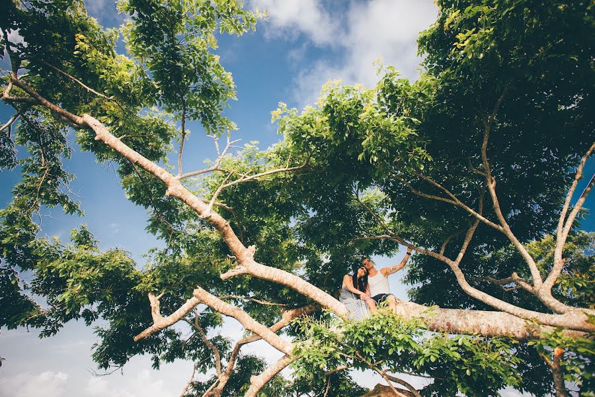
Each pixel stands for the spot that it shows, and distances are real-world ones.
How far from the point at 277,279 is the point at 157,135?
6.66 meters

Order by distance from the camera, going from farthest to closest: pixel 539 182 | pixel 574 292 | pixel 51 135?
pixel 51 135, pixel 539 182, pixel 574 292

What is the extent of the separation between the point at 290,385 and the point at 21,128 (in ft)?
50.5

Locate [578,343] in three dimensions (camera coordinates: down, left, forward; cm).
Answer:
(186, -363, 321)

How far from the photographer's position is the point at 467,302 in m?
9.16

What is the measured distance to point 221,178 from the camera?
879 cm

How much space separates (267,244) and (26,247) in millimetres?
8294

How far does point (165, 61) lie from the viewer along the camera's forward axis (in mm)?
6469

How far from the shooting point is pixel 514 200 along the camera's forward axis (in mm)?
7234

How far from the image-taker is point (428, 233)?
29.6ft

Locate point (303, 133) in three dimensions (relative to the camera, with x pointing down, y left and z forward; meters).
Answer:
(-1.65, -0.16, 6.35)

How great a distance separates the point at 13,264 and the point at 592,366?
1444 centimetres

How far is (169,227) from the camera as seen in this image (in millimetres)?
9023

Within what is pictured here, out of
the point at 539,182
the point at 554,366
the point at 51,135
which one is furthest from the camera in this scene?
the point at 51,135

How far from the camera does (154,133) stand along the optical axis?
845cm

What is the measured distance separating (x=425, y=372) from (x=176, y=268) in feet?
27.8

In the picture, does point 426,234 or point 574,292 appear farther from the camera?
point 426,234

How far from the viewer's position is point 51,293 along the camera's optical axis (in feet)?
30.3

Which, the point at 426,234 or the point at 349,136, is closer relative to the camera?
the point at 349,136

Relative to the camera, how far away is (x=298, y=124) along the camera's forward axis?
20.2ft

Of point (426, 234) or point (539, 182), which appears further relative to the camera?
point (426, 234)

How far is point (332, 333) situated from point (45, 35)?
10.3m

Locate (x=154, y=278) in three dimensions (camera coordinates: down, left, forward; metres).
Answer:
(2.98, 5.36, 9.30)
